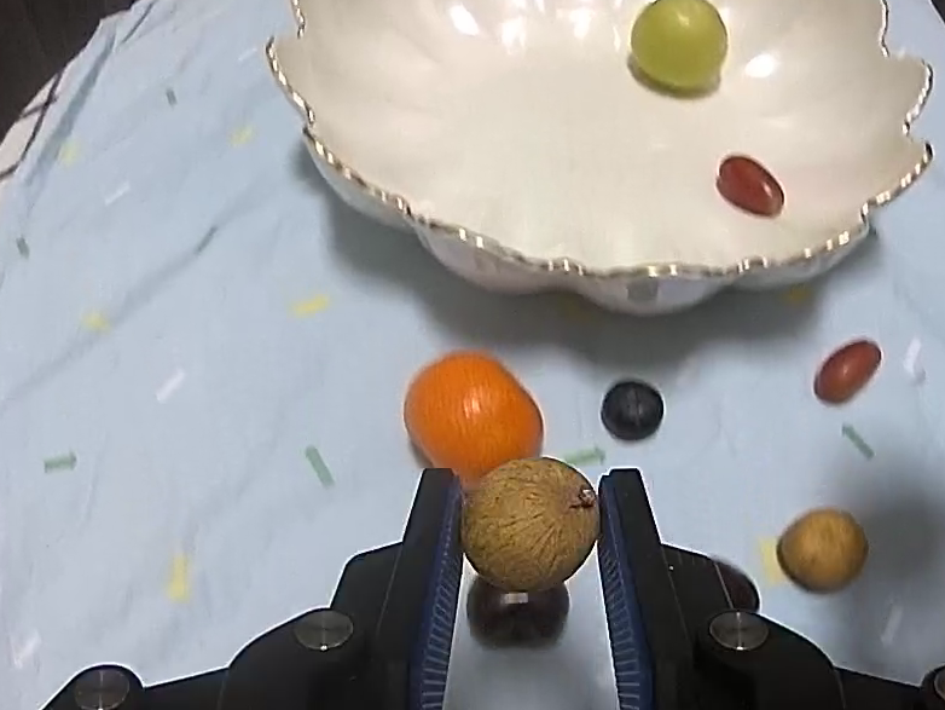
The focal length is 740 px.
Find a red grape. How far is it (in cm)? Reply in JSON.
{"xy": [751, 186], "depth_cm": 30.2}
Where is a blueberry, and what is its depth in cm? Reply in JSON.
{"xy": [632, 410], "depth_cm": 25.0}
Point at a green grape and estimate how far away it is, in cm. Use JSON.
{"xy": [678, 39], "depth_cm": 33.2}
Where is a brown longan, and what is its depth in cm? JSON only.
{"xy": [533, 523], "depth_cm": 10.6}
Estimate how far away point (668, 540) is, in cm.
23.1
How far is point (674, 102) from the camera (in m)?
0.35
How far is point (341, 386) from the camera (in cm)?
25.9
